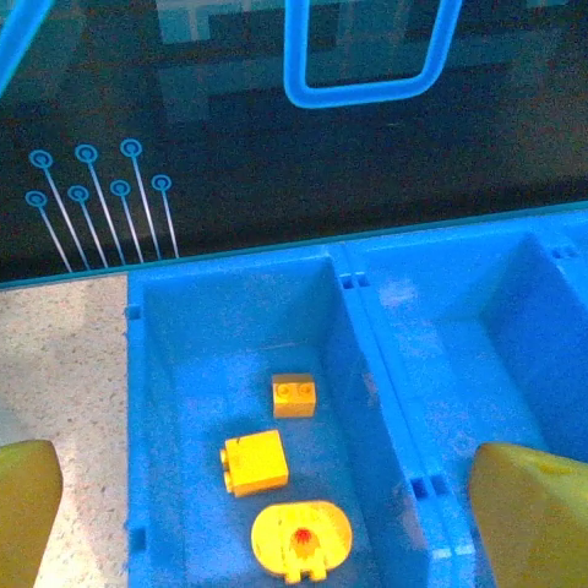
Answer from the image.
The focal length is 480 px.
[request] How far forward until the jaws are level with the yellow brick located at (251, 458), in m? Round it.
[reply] 0.17 m.
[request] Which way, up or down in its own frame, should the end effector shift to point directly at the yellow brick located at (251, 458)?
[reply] Down.
